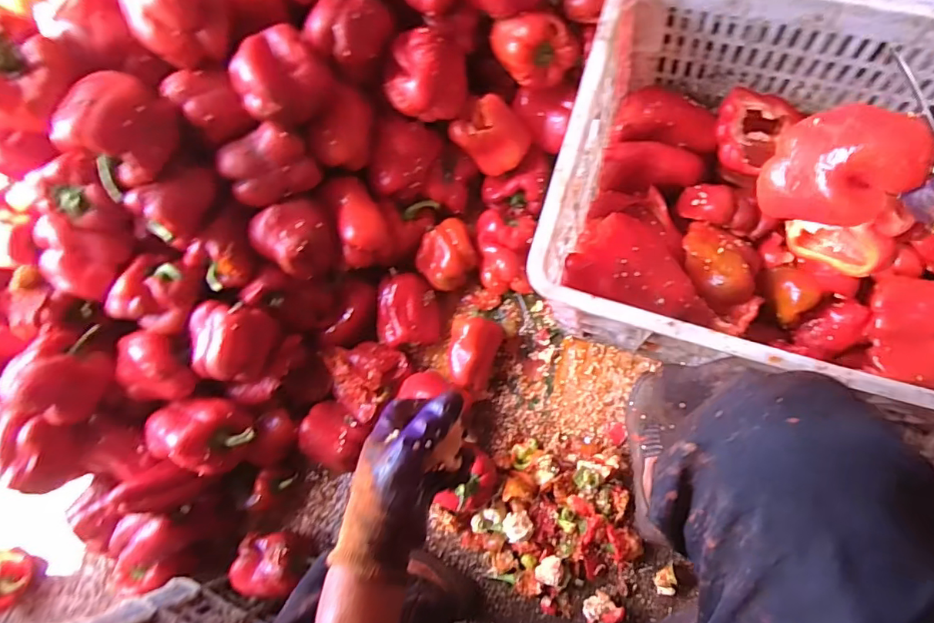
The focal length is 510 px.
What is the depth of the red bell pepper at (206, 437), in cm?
68.6
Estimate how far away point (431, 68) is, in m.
0.630
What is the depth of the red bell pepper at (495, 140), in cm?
71.2
